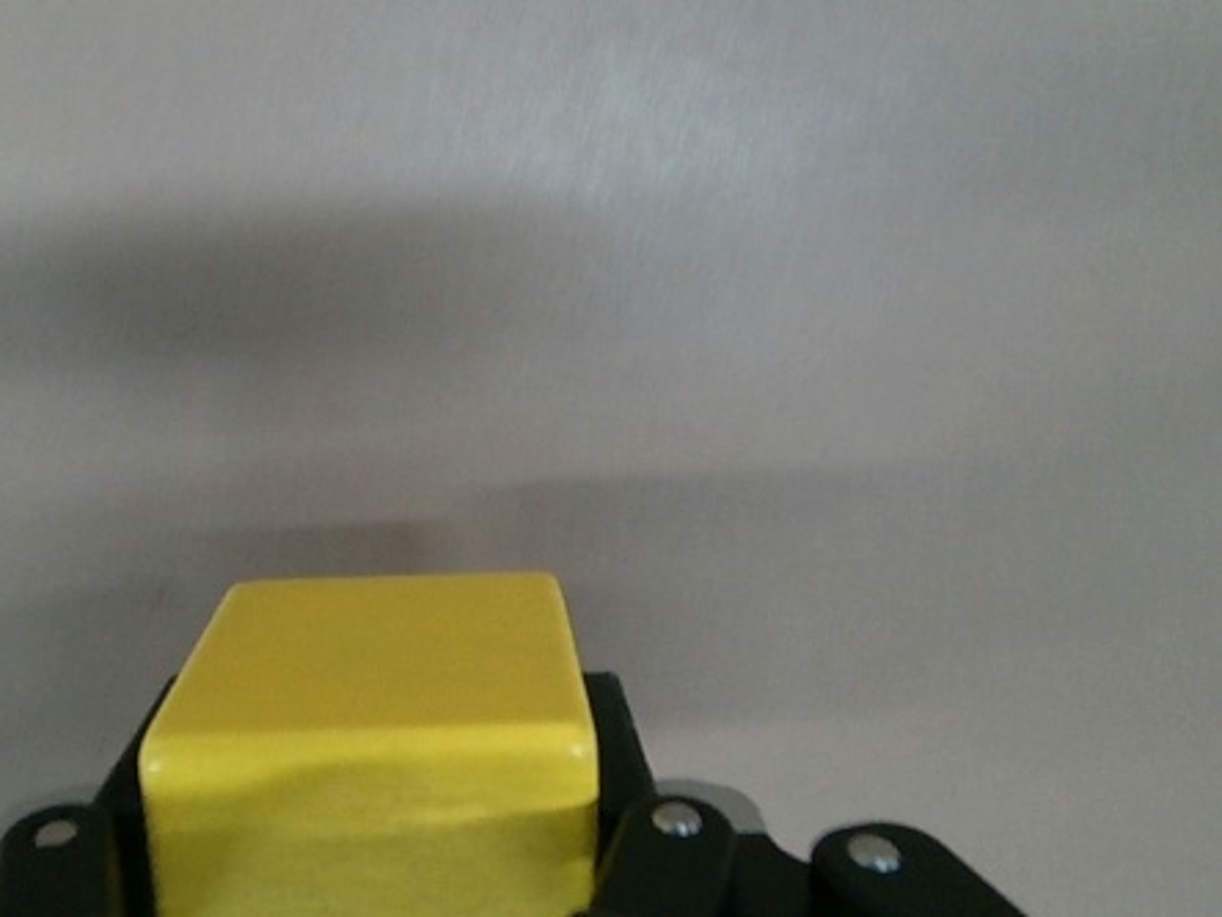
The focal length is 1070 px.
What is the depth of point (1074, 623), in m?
0.207
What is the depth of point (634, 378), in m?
0.200
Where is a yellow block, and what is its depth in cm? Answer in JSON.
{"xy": [367, 758], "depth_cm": 11.2}
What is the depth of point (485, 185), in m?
0.196
